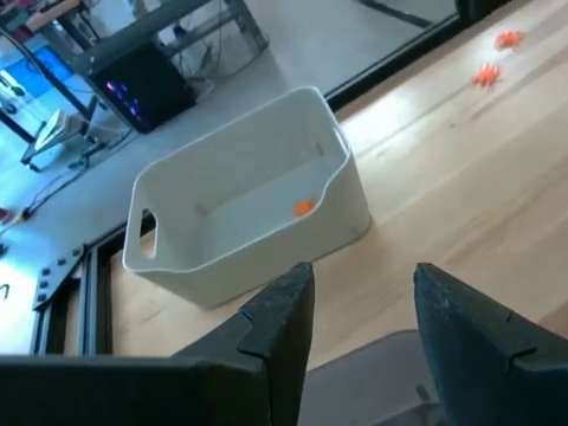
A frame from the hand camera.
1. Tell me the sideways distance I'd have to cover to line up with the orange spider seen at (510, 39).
right 0.188 metres
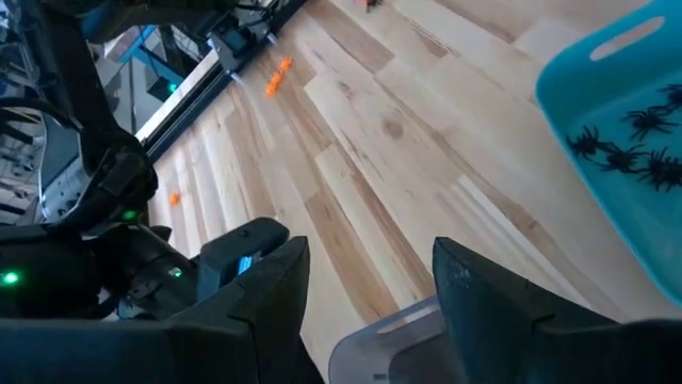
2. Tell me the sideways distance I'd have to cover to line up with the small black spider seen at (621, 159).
right 0.218 metres
